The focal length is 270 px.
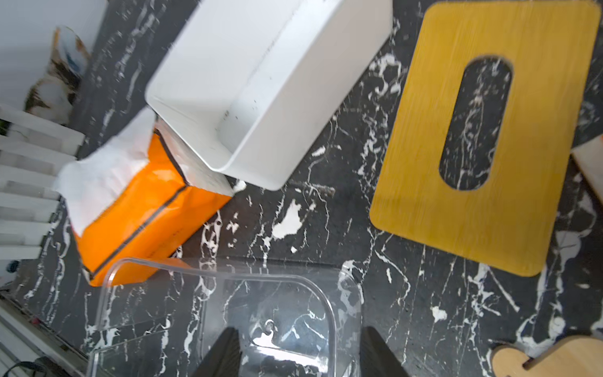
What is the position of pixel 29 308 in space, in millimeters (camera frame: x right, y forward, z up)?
(-418, 409, -171)

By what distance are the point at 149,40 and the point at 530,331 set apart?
0.556 metres

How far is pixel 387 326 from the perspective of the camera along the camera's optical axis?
22.4cm

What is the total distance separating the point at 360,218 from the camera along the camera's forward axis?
249 millimetres

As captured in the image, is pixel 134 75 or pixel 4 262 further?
pixel 4 262

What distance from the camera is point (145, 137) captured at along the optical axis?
0.905 feet

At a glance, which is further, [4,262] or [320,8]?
[4,262]

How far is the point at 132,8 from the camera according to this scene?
0.454 m

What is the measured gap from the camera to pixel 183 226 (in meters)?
0.287

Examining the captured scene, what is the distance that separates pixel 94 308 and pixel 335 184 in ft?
1.168

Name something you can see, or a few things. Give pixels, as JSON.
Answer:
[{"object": "clear box", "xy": [176, 338]}]

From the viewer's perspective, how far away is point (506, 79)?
0.225 m

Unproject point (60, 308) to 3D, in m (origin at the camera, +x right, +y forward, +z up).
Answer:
(-0.345, 0.382, -0.159)

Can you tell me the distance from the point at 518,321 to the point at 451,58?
206mm

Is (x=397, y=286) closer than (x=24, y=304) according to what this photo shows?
Yes

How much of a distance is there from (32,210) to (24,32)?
293 millimetres

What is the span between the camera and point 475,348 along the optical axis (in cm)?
20.0

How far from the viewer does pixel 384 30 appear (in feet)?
0.835
